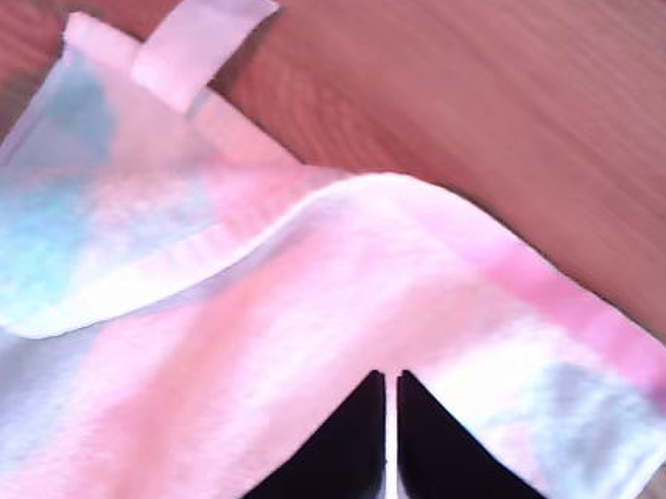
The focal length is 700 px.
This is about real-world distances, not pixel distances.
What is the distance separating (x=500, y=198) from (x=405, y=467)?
0.106 metres

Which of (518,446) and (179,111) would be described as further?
(179,111)

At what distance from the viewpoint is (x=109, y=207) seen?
222 millimetres

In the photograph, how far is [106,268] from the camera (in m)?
0.218

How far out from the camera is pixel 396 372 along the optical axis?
19.3 centimetres

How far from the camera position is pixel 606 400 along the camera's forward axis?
17.2cm

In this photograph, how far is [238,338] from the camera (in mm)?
216

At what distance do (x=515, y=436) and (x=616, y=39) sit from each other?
11.2 cm

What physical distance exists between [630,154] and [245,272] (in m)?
0.117

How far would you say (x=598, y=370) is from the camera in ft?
0.571

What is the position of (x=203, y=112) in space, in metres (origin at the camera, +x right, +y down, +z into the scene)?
(-0.043, -0.045, 0.235)

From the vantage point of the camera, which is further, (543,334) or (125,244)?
(125,244)

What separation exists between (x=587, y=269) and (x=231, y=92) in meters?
0.129

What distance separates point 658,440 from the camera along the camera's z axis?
166 mm

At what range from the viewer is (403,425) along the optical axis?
0.106 meters

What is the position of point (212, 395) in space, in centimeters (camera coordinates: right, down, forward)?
(-3.6, 4.4, 21.6)

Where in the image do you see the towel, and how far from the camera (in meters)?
(260,319), 0.214 meters
